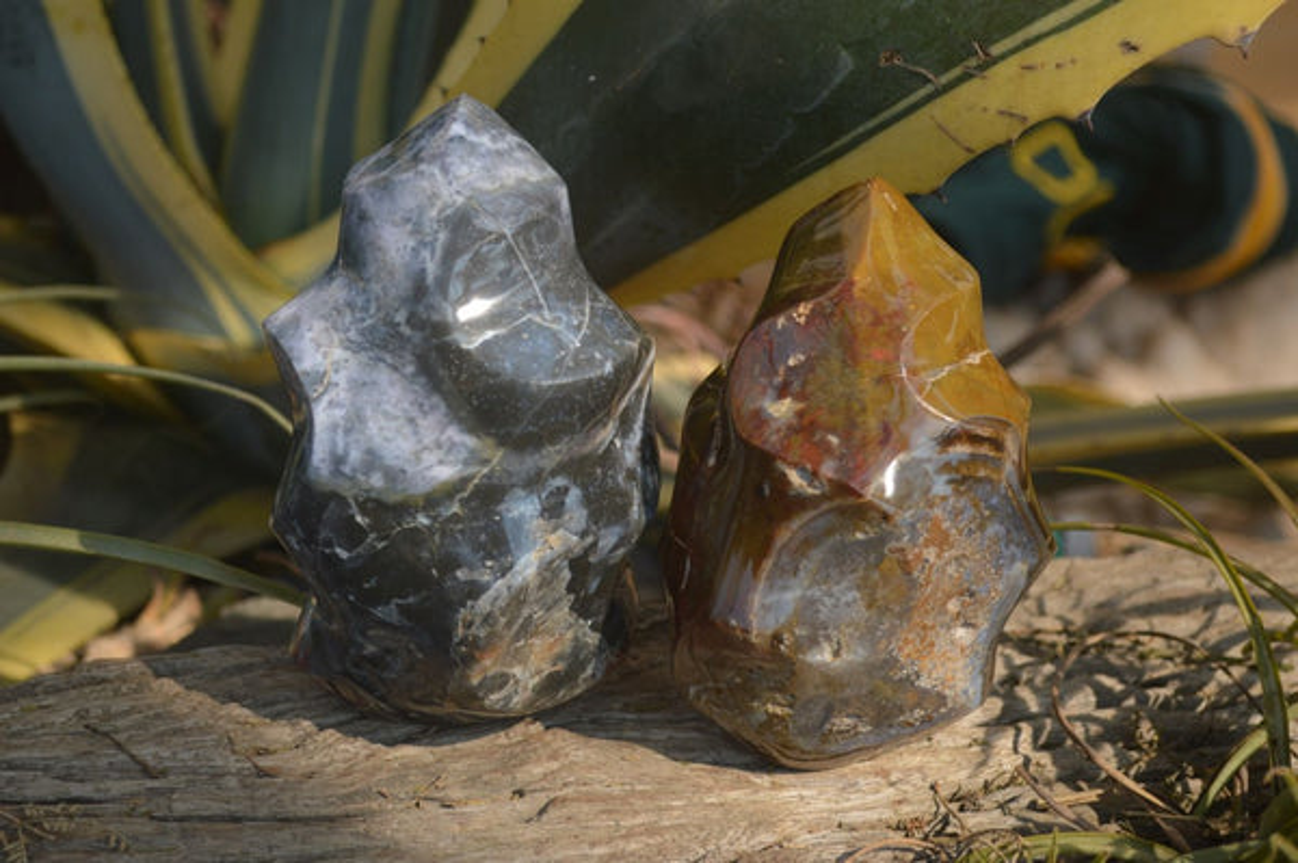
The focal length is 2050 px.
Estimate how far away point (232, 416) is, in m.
0.573
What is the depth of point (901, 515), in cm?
45.1
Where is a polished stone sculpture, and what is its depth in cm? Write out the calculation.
Location: (461, 435)
Edge pixels: (457, 102), (466, 717)
Size in the image = √((466 - 457)² + (717 - 102)²) = 615 px
Real size ≈ 13.6 cm
Depth = focal length · real size / size in the image = 2050 · 13.6 / 615 = 45.3 cm
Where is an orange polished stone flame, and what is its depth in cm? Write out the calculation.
Location: (851, 496)
Edge pixels: (816, 764), (890, 189)
Size in the image = √((890 - 816)² + (764 - 189)²) = 580 px
Real size ≈ 13.0 cm
Depth = focal length · real size / size in the image = 2050 · 13.0 / 580 = 45.9 cm
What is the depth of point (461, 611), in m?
0.457
